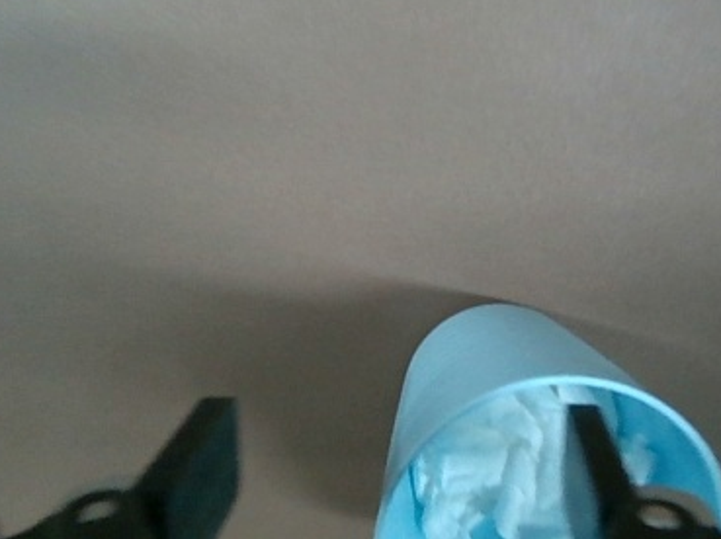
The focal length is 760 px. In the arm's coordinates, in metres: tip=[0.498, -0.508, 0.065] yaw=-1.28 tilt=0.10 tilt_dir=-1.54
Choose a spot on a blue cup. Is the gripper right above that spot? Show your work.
Blue cup: at (495, 350)
Spot straight below the gripper: (400, 460)
Offset right in the image ≈ 0.024 m
Offset up in the image ≈ 0.017 m
Image right, in the arm's axes = (cos(yaw), sin(yaw)) = (cos(-1.28), sin(-1.28)) = (0.287, -0.958)
Image up, in the arm's axes = (-sin(yaw), cos(yaw)) = (0.958, 0.287)
Move = offset right × image right + offset up × image up = 0.024 × (0.287, -0.958) + 0.017 × (0.958, 0.287) = (0.023, -0.018) m
Goal = tip + move = (0.498, -0.508) + (0.023, -0.018) = (0.521, -0.526) m
Length of the move = √(0.023² + (-0.018)²) = 0.029 m
Lined up (within 0.02 m)? 0.029 ≥ 0.02, so no
